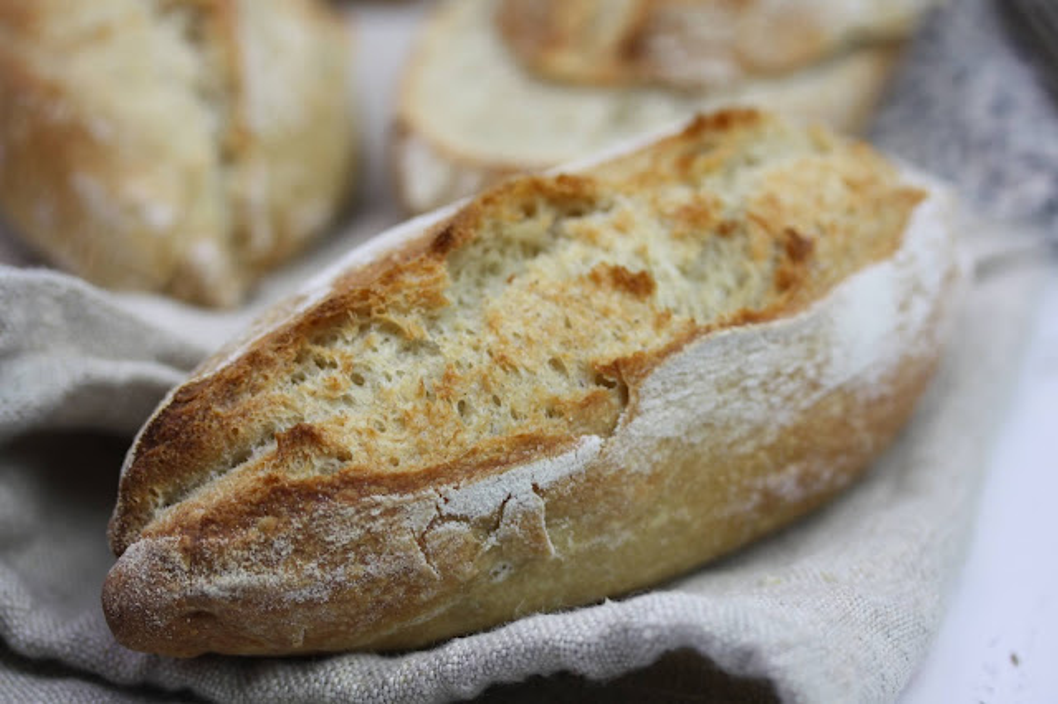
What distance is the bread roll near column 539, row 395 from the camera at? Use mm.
Approx. 243 mm
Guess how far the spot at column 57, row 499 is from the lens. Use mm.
Approx. 268 mm
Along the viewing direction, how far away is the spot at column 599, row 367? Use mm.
Approx. 245 mm
